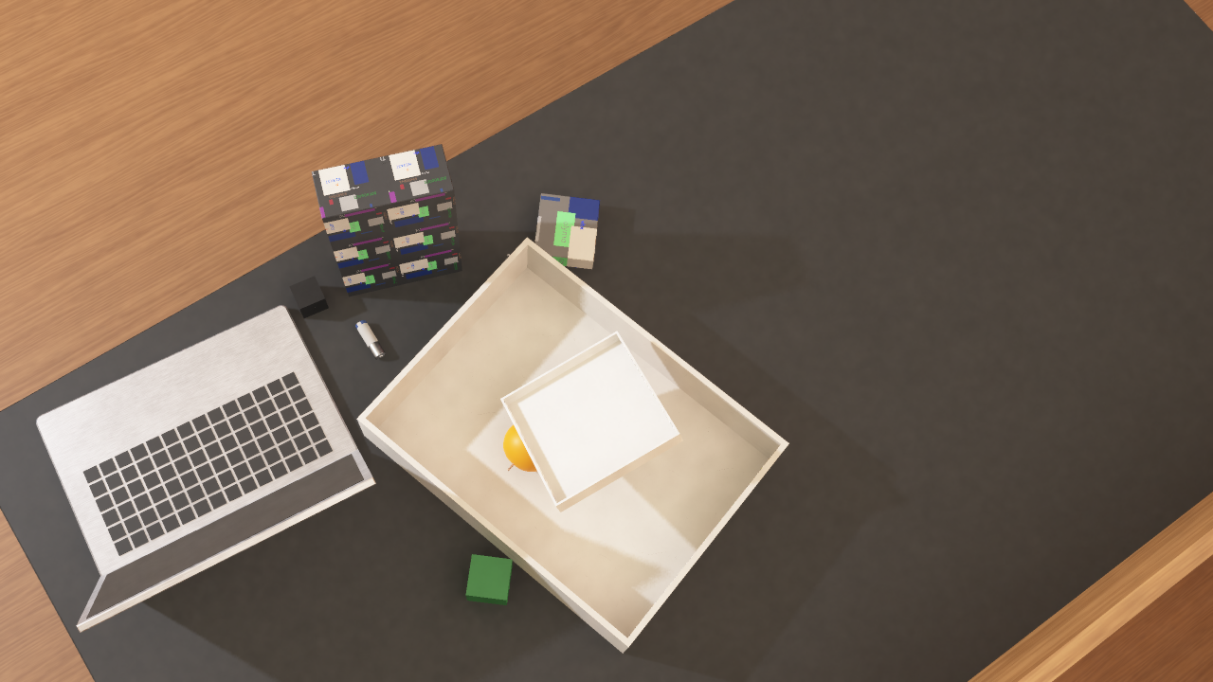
Q1. The block near (489, 580) and the spot at (6, 535): which is further from the camera?
A1. The spot at (6, 535)

Q2. For my depth test, please say which of the tray near (590, 421) and the spot at (245, 28) is the farther object.
A2. The spot at (245, 28)

Q3. Which is further into the scene, the box near (390, 219) or the spot at (1045, 53)?
A3. The spot at (1045, 53)

Q4. Kindly provide the distance between the spot at (311, 467) and the tray near (590, 421).
A4. Approx. 0.34m

Q5. Work out how far the spot at (236, 601) is from the camera's viewpoint.
A5. Approx. 1.40m

Q6. Find out if the spot at (83, 487) is farther than 0.72m from the camera
(Y/N)
A6. Y

Q7. Estimate the distance between the camera and the spot at (311, 467).
A7. Approx. 1.44m

Q8. Estimate the camera's range to the spot at (638, 631).
A8. Approx. 1.35m

